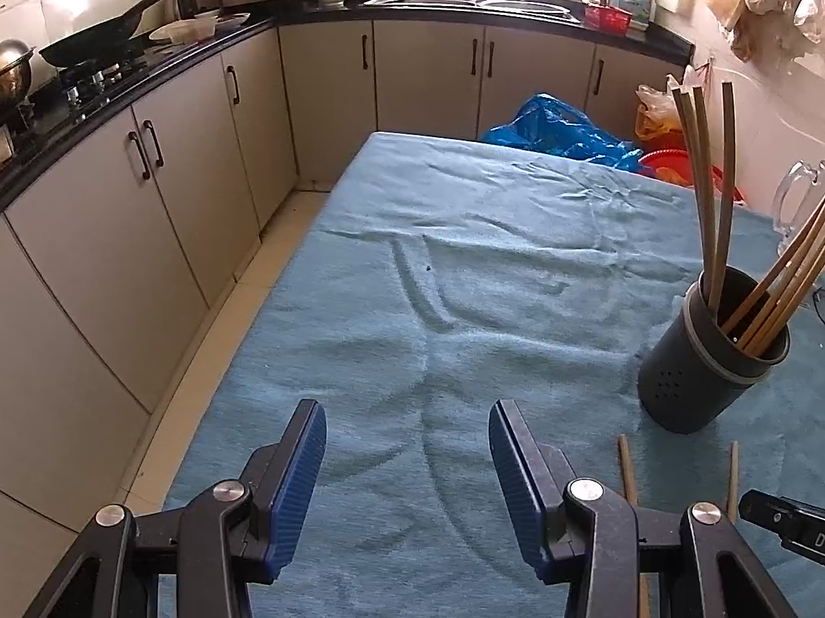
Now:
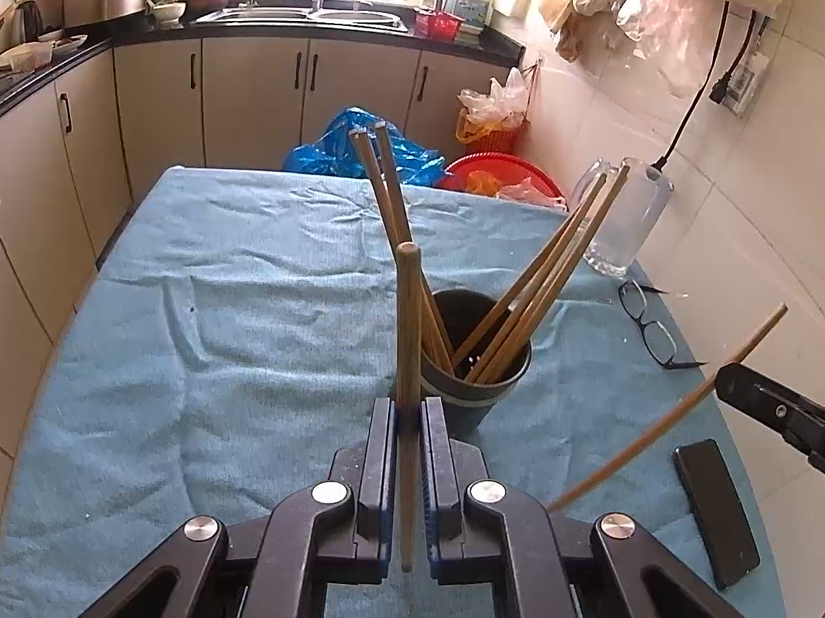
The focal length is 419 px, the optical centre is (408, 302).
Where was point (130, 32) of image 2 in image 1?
[289, 14]
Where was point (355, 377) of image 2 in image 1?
[606, 352]
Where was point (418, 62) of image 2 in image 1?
[594, 55]
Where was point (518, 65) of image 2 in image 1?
[690, 63]
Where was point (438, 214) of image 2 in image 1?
[655, 201]
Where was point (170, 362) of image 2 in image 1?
[407, 321]
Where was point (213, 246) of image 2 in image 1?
[441, 209]
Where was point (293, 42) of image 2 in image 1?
[467, 28]
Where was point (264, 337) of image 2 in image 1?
[511, 304]
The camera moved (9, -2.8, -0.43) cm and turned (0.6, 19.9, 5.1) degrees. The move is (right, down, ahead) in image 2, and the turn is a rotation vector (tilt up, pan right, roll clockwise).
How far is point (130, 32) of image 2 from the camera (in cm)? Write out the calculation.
Same point in image 1: (289, 14)
Lens distortion: too large to triangulate
Estimated depth ≈ 96.1 cm
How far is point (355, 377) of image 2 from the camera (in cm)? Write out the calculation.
Same point in image 1: (606, 352)
Lens distortion: too large to triangulate
Estimated depth ≈ 33.9 cm
